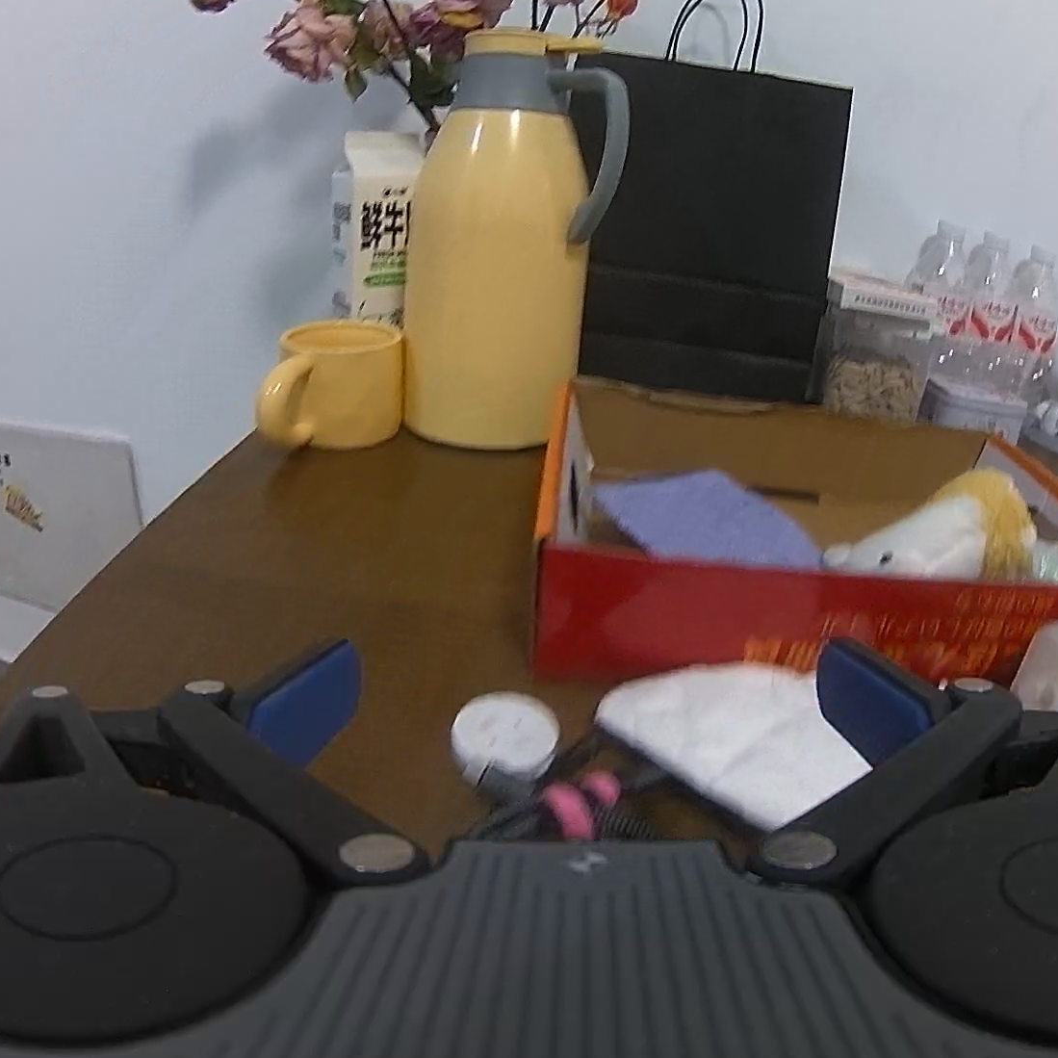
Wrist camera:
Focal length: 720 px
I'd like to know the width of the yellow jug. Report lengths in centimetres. 13.1 centimetres
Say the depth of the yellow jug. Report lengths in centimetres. 47.1 centimetres
